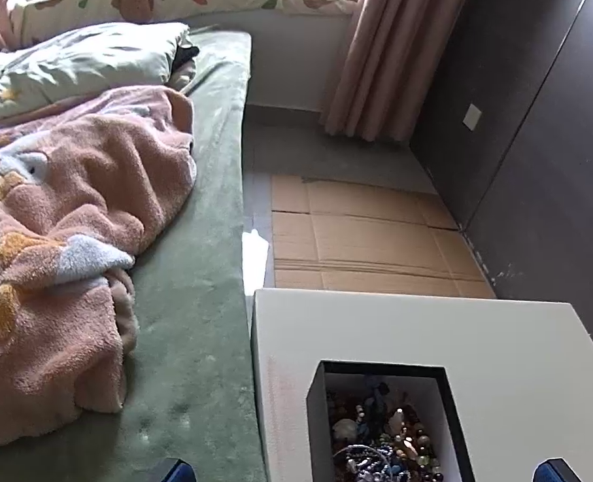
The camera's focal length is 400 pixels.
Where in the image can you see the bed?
(189, 347)
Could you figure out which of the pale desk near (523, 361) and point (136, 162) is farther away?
point (136, 162)
